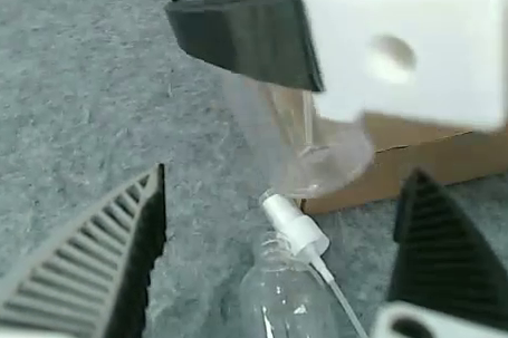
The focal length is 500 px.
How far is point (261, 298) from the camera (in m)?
0.238
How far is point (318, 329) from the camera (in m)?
0.229
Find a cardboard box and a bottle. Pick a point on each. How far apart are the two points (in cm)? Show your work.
Cardboard box: pixel (457, 155), depth ~ 25.3 cm
Bottle: pixel (287, 319), depth ~ 23.2 cm
Gap in the image plane ~ 11.4 cm
Depth gap = 25.3 - 23.2 = 2.1 cm
Distance = sqrt(gap in the image plane**2 + depth gap**2) = sqrt(11.4**2 + 2.1**2) = 11.6 cm
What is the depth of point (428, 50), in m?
0.074
